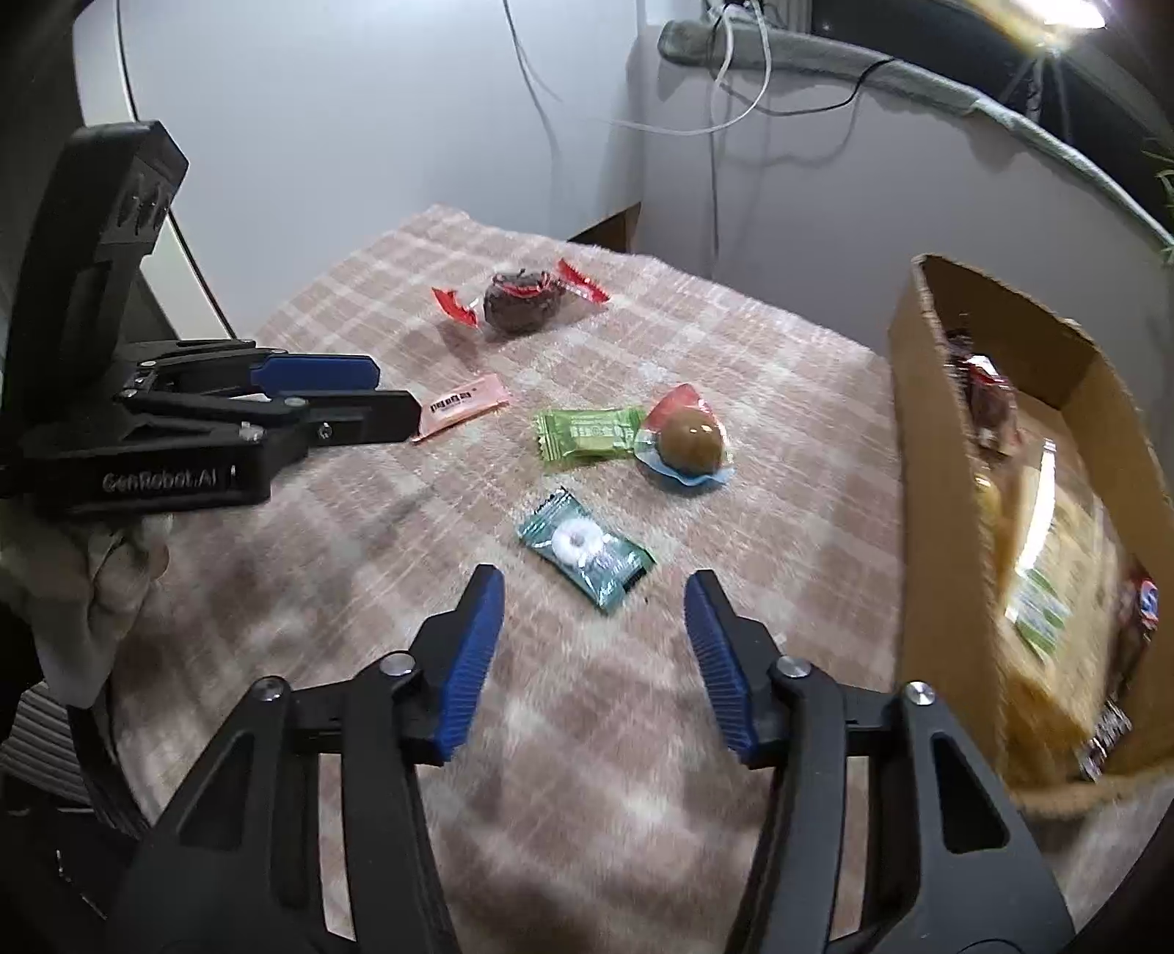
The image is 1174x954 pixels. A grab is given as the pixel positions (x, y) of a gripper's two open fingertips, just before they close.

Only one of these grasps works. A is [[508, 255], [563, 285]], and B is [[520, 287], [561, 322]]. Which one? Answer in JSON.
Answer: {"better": "B", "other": "finger_hits_object"}

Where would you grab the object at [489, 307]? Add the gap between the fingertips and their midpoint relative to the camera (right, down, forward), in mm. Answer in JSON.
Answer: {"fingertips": [[484, 289], [587, 324]], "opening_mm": 76, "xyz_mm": [-33, -88, 238]}

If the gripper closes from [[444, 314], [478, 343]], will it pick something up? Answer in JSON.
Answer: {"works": false, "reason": "too_narrow"}

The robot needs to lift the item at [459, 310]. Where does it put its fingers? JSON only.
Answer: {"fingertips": [[434, 305], [494, 357]]}

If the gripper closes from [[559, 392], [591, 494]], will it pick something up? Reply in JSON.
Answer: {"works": true}

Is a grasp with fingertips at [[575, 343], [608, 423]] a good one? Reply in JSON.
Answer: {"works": false, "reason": "slips"}

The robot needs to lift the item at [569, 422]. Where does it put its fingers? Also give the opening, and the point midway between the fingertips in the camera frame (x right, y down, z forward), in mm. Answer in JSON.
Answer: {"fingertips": [[572, 400], [591, 480]], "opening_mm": 44, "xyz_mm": [-4, -11, 184]}

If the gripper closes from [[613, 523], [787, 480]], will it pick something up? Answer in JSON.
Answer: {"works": false, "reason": "misses"}

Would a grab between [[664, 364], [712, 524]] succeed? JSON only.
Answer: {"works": true}

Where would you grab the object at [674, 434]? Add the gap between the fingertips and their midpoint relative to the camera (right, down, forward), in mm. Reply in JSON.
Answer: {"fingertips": [[626, 446], [742, 425]], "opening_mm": 51, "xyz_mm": [39, -11, 180]}

